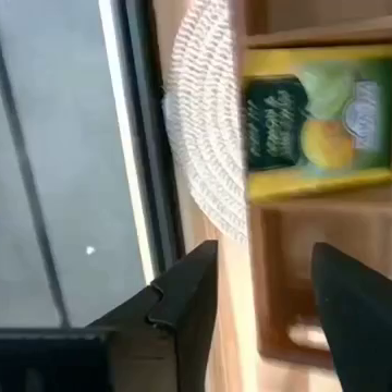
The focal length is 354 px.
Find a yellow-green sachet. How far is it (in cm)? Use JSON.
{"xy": [318, 123], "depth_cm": 15.9}
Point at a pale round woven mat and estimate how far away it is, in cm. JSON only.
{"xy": [205, 130], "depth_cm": 23.7}
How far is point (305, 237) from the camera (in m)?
0.221
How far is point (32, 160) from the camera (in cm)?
151.1
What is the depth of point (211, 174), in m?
0.245
